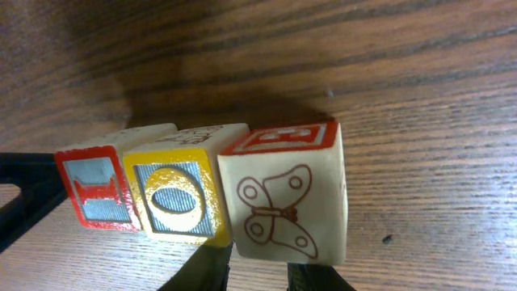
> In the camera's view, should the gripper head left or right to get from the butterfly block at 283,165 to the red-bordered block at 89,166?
left
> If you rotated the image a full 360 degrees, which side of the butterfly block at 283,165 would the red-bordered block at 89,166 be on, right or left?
left
